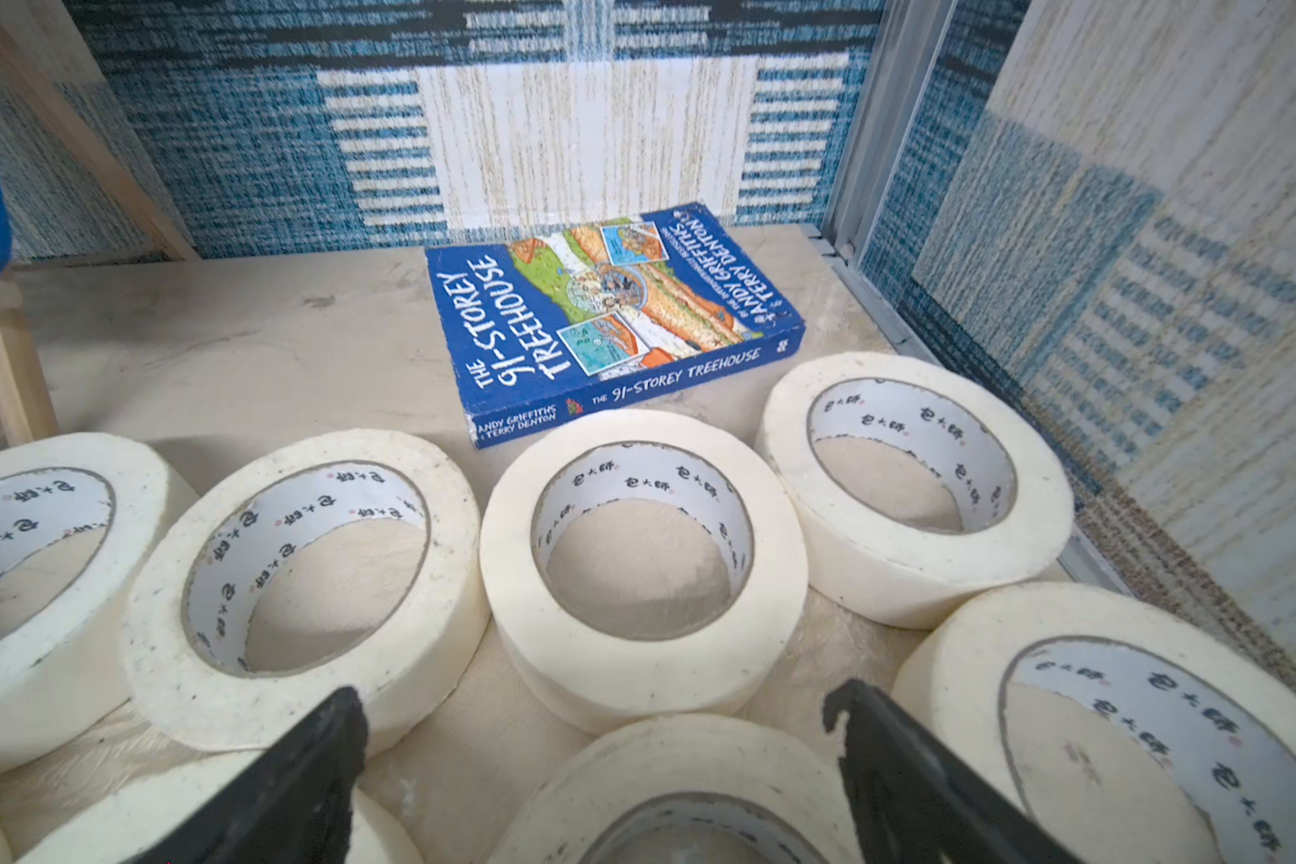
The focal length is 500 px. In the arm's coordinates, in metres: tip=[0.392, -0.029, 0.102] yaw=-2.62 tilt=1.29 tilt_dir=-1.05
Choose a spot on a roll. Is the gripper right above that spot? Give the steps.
Roll: at (18, 696)
Spot straight below the gripper: (607, 795)
Error right in the image ≈ -0.177 m
Error up in the image ≈ 0.023 m
Image right, in the arm's axes = (cos(yaw), sin(yaw)) = (cos(-2.62), sin(-2.62)) = (-0.867, -0.498)
Image up, in the arm's axes = (-sin(yaw), cos(yaw)) = (0.498, -0.867)
Move = error right × image right + error up × image up = -0.177 × (-0.867, -0.498) + 0.023 × (0.498, -0.867) = (0.165, 0.068) m
Target = tip + move = (0.392, -0.029) + (0.165, 0.068) = (0.557, 0.039) m
Distance to move = √(0.165² + 0.068²) = 0.178 m
Lined up (within 0.02 m)? 0.178 ≥ 0.02, so no
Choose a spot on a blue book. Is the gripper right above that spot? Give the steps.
Blue book: at (595, 317)
Spot straight below the gripper: (607, 795)
Error right in the image ≈ -0.006 m
Error up in the image ≈ 0.218 m
Image right, in the arm's axes = (cos(yaw), sin(yaw)) = (cos(-2.62), sin(-2.62)) = (-0.867, -0.498)
Image up, in the arm's axes = (-sin(yaw), cos(yaw)) = (0.498, -0.867)
Move = error right × image right + error up × image up = -0.006 × (-0.867, -0.498) + 0.218 × (0.498, -0.867) = (0.114, -0.186) m
Target = tip + move = (0.392, -0.029) + (0.114, -0.186) = (0.506, -0.215) m
Distance to move = √(0.114² + (-0.186)²) = 0.218 m
Lined up (within 0.02 m)? 0.218 ≥ 0.02, so no
